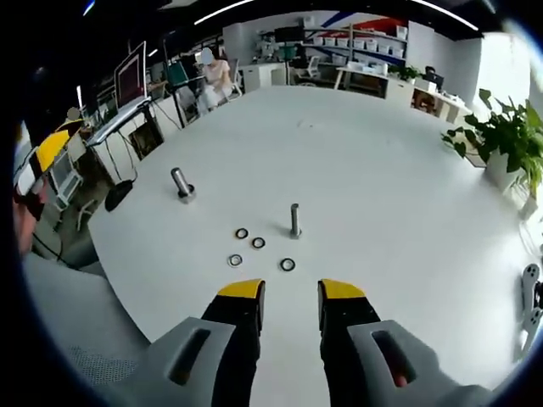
| camera distance difference the spot at (317, 63) vs the threaded stud at pixel (294, 220) | 121.9 inches |
| camera-to-white counter at pixel (382, 195) distance | 11.1 inches |
| the spot at (385, 200) range from camera | 10.7 inches |
| the spot at (376, 293) depth from viewpoint | 6.9 inches |
| estimated 3D distance, the spot at (385, 200) to the threaded stud at pixel (294, 220) | 6.8 inches |
| the white counter at pixel (382, 195) to the spot at (243, 103) dist | 26.9 inches |
| distance from the spot at (176, 73) to the spot at (414, 275) | 82.4 inches |
| real distance the spot at (365, 97) to the spot at (317, 63) | 150.0 inches |
